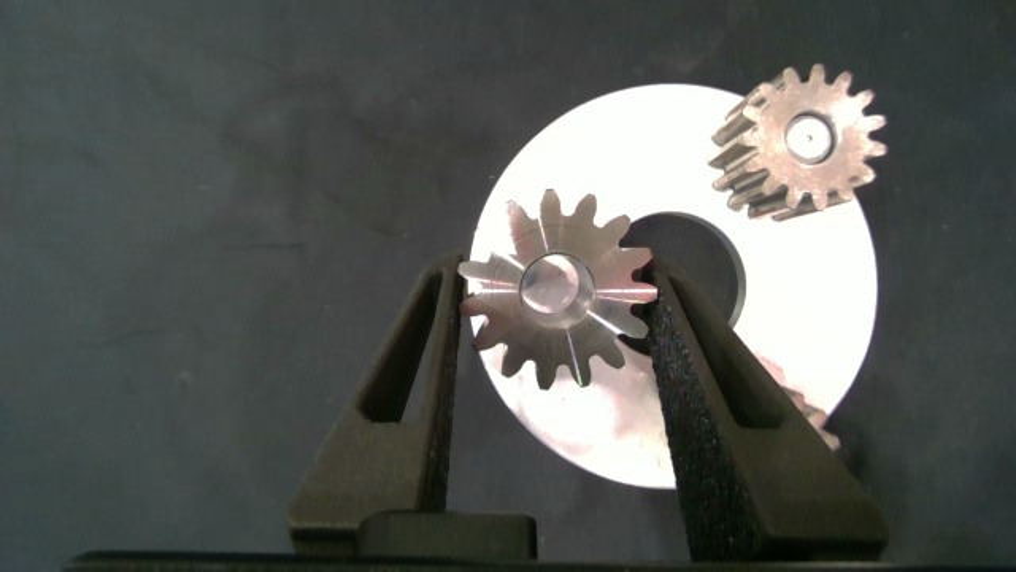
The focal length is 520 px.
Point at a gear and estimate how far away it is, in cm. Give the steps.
Location: (791, 135)
Edges: (752, 91), (843, 201)
Size in the image = √((843 - 752)² + (201 - 91)²) = 143 px
Physical size ≈ 4.1 cm
Distance = focal length × physical size / size in the image = 520 × 4.1 / 143 = 14.9 cm
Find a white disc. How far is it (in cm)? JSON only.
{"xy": [626, 150], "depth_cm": 17.6}
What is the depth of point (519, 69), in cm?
18.5
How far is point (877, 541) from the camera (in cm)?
6.2
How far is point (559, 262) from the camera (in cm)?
10.8
